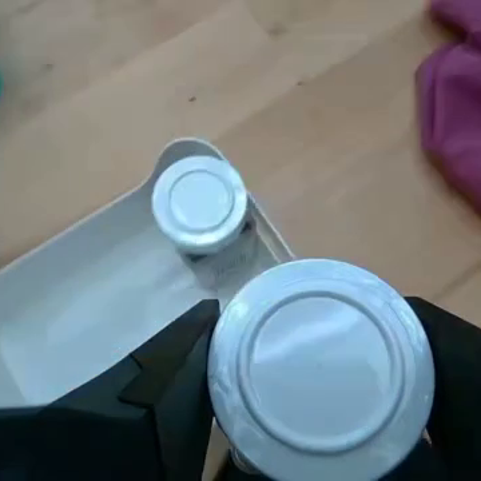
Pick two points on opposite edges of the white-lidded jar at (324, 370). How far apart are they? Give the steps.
Real size: about 4.2 cm
Edge pixels: (209, 370), (432, 370)
Size in pixels = 432 - 209 = 223 px
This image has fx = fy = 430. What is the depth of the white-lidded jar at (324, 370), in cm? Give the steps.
Distance from the camera = focal length * real size / size in pixels = 430 * 4.2 / 223 = 8.1 cm
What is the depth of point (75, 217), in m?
0.314
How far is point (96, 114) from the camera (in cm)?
32.8
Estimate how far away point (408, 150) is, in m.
0.333
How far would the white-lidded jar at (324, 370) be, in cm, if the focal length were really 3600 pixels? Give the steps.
Distance from the camera = focal length * real size / size in pixels = 3600 * 4.2 / 223 = 67.8 cm
